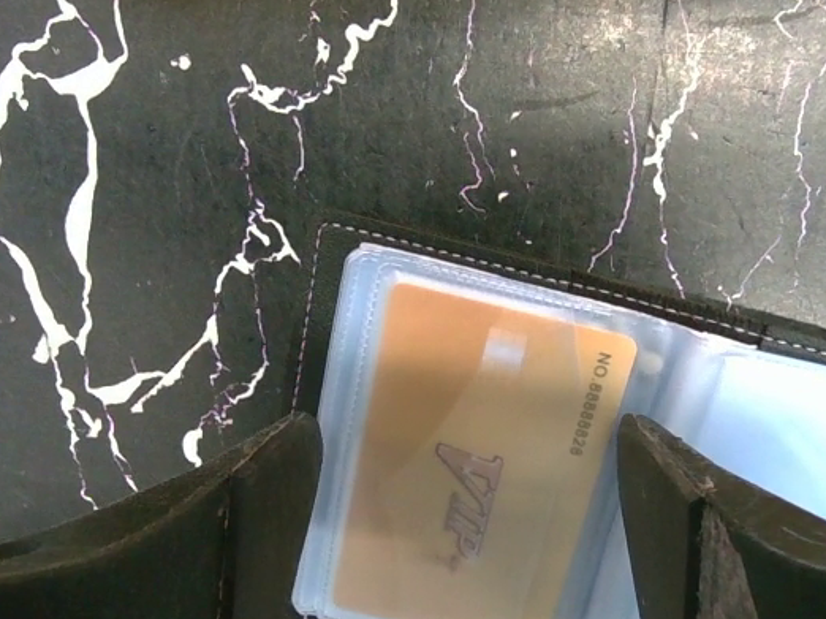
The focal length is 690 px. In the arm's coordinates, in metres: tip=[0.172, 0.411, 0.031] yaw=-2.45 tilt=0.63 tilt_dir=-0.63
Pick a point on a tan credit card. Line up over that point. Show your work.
Tan credit card: pixel (500, 380)
Where the gripper would land: (470, 417)
Error right in the image ≈ 0.007 m
Error up in the image ≈ 0.008 m
Image right, in the arm's axes = (cos(yaw), sin(yaw)) = (cos(-2.45), sin(-2.45)) = (-0.770, -0.638)
Image up, in the arm's axes = (-sin(yaw), cos(yaw)) = (0.638, -0.770)
Move = error right × image right + error up × image up = 0.007 × (-0.770, -0.638) + 0.008 × (0.638, -0.770) = (0.000, -0.011) m
Target = tip + move = (0.172, 0.411) + (0.000, -0.011) = (0.172, 0.400) m
Length of the move = √(0.000² + (-0.011)²) = 0.011 m
Lined up already (within 0.02 m)? 0.011 < 0.02, so yes
